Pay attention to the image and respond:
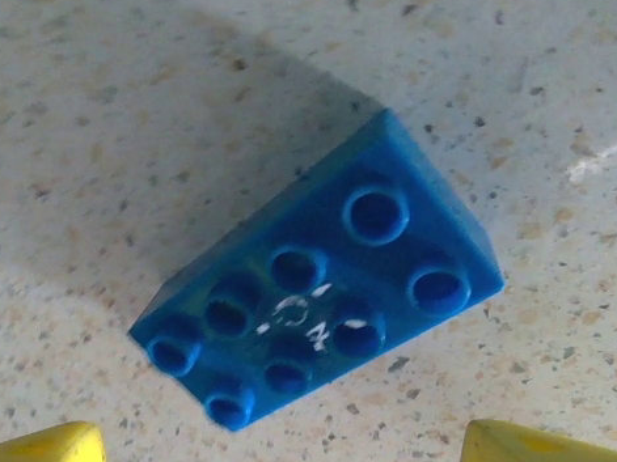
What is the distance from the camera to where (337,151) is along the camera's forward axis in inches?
3.67

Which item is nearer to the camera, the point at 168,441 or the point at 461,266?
the point at 461,266

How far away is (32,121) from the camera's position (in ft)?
0.340

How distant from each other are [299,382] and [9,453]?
1.95 inches

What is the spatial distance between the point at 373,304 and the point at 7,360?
4.31 inches

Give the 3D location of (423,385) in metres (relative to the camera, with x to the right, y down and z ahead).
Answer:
(0.026, 0.036, 0.118)

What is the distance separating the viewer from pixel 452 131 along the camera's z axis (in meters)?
0.093

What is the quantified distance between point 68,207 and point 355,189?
0.069m

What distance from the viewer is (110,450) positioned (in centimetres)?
14.5

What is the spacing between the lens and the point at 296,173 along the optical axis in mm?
100

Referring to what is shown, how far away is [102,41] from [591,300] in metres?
0.106

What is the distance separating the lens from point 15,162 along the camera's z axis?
10.8cm

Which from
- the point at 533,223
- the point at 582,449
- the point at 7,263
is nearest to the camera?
the point at 582,449

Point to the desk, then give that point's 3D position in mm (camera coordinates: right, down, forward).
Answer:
(25, 135), at (-60, -20, 105)

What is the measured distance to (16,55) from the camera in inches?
3.86

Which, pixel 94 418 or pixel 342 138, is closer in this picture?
pixel 342 138

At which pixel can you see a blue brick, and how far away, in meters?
(320, 305), 0.088 meters

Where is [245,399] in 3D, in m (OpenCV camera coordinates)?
(-0.012, 0.033, 0.098)

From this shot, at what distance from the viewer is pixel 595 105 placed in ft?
0.288
